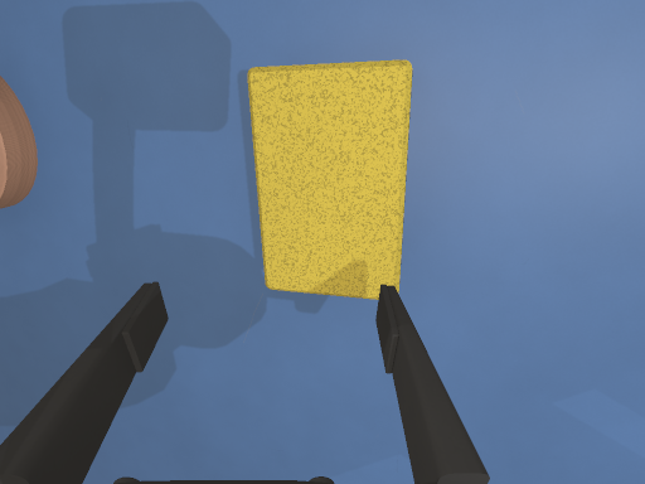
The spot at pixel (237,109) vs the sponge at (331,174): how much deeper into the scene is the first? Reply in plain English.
Estimated 0.027 m.
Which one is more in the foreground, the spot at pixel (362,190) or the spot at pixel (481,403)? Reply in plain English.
The spot at pixel (362,190) is the nearer one.
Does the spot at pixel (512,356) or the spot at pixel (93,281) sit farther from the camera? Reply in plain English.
The spot at pixel (93,281) is further.
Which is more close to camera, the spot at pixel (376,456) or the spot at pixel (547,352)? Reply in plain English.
The spot at pixel (547,352), I think.
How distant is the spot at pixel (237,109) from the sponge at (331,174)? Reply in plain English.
Just about 0.063 m.
